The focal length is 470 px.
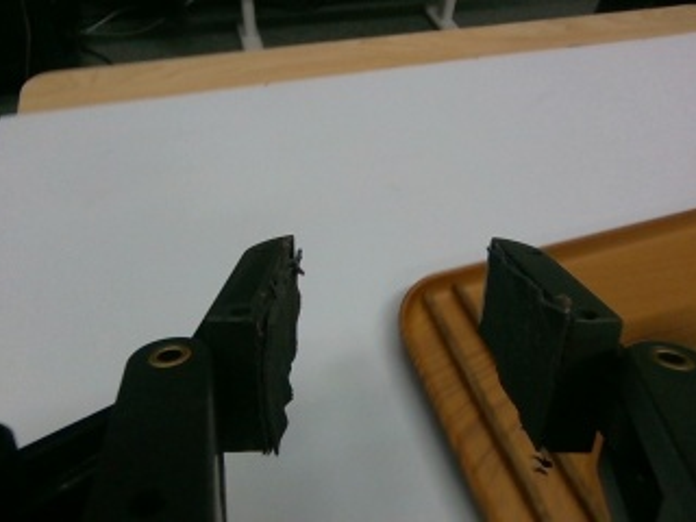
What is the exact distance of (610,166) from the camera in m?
0.354

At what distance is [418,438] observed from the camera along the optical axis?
0.215m

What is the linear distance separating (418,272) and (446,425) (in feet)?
0.309

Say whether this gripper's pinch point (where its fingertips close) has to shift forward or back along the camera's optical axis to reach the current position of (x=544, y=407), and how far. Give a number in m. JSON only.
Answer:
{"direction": "back", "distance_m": 0.032}

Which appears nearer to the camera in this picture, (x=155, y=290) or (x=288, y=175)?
(x=155, y=290)

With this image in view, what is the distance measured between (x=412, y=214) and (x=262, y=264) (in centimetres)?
22.5

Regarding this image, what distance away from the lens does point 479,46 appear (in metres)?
0.501

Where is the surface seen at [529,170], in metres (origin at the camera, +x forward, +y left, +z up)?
(0.344, -0.133, 0.066)

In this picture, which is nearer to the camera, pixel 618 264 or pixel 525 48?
pixel 618 264

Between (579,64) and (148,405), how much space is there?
509mm

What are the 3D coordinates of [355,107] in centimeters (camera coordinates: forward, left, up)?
(38.2, -0.6, 12.4)

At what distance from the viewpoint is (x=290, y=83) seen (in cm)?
39.8

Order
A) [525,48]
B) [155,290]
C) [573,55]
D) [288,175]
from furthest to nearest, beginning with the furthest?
[525,48], [573,55], [288,175], [155,290]

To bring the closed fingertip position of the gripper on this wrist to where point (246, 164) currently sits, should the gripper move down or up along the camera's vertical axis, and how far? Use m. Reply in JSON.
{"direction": "up", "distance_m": 0.070}

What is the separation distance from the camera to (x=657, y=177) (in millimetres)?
348

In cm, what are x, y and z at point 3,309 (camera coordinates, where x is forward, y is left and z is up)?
(24.6, 18.1, -2.6)

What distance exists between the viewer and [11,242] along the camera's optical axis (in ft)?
0.900

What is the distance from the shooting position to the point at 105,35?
1635 mm

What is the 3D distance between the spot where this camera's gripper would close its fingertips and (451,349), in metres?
0.144

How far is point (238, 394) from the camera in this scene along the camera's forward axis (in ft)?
0.253

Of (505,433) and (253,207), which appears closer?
(505,433)

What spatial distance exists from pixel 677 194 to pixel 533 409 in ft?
1.092

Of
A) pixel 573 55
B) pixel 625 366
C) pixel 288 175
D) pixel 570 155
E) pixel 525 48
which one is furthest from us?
pixel 525 48

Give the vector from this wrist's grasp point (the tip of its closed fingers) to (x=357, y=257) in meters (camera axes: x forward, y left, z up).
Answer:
(0.170, 0.004, 0.004)

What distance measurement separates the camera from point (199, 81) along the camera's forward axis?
0.423m

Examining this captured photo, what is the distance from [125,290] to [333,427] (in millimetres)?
137

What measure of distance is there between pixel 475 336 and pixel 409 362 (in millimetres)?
39
